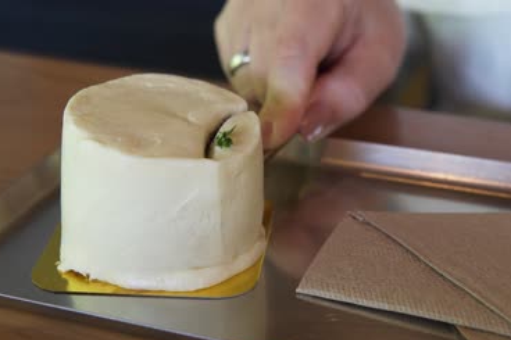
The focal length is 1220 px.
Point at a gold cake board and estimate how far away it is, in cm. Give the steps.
Location: (88, 286)
Edges: (32, 278), (260, 272)
Apparent size = √((260 − 32)² + (278 − 272)²) = 228 px
Actual size ≈ 9.2 cm
Depth = focal length × actual size / apparent size = 1220 × 9.2 / 228 = 49.2 cm
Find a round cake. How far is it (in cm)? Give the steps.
Location: (161, 185)
Edges: (139, 77), (181, 290)
Apparent size = √((181 − 139)² + (290 − 77)²) = 217 px
Actual size ≈ 8.6 cm
Depth = focal length × actual size / apparent size = 1220 × 8.6 / 217 = 48.4 cm
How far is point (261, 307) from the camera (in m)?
0.48
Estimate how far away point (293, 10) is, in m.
0.61
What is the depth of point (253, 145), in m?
0.49
